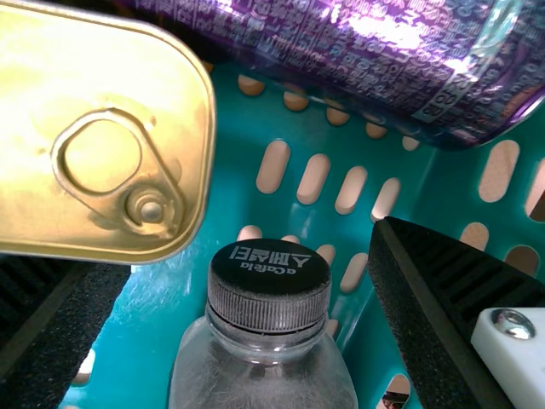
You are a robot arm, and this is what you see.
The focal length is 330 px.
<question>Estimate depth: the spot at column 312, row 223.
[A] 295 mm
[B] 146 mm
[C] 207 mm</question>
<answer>[B]</answer>
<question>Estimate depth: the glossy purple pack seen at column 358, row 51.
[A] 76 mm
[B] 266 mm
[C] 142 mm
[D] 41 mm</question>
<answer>[A]</answer>
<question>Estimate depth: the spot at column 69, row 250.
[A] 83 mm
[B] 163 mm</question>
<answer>[A]</answer>
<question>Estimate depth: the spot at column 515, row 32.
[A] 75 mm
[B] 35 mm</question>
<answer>[A]</answer>
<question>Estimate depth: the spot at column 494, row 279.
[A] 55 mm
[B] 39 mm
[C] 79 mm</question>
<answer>[C]</answer>
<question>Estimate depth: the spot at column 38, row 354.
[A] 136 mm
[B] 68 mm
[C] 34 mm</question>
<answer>[B]</answer>
